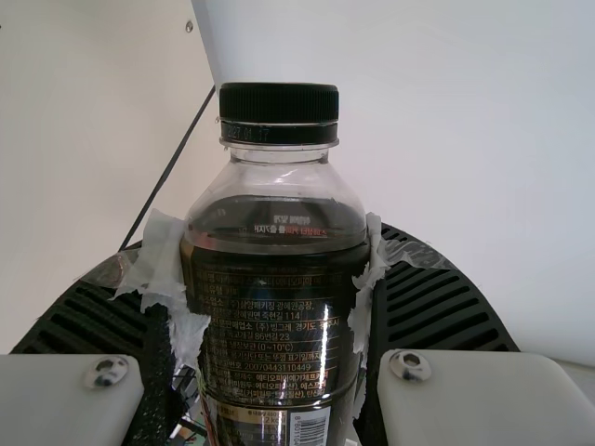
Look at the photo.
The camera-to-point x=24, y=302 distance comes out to 39.0 centimeters.
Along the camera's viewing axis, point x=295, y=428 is 10.4 centimeters out.
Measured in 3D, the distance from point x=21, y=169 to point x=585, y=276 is 89.1 centimeters.
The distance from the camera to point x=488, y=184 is 58.3 centimeters.
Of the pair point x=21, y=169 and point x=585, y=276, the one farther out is point x=585, y=276.
